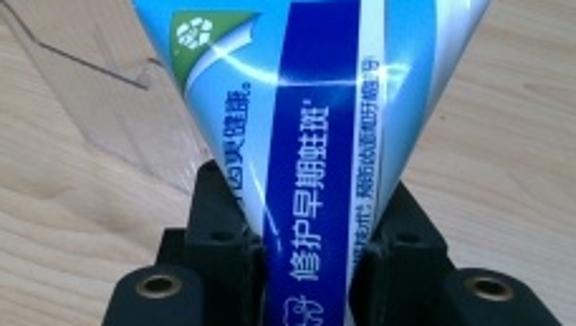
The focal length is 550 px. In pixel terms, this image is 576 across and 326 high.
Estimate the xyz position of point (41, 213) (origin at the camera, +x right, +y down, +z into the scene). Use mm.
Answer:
(-131, 27, 282)

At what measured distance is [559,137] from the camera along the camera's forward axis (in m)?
0.293

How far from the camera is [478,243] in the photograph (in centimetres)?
26.1

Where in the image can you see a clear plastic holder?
(92, 6)

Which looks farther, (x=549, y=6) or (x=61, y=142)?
(x=549, y=6)

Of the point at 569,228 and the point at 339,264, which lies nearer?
the point at 339,264

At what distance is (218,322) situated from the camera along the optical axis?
0.253 feet

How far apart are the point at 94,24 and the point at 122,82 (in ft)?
0.272

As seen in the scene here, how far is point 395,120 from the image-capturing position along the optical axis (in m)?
0.081

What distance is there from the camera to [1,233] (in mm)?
276

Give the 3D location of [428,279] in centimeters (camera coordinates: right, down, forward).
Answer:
(1.9, 1.6, 7.7)

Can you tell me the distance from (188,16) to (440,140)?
234 mm

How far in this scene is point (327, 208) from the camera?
3.15 inches

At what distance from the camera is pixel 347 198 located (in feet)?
0.263

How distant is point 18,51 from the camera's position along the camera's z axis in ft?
1.167

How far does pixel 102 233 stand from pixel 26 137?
3.43 inches

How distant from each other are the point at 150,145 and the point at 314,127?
0.192 metres

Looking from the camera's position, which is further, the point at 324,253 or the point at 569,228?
the point at 569,228
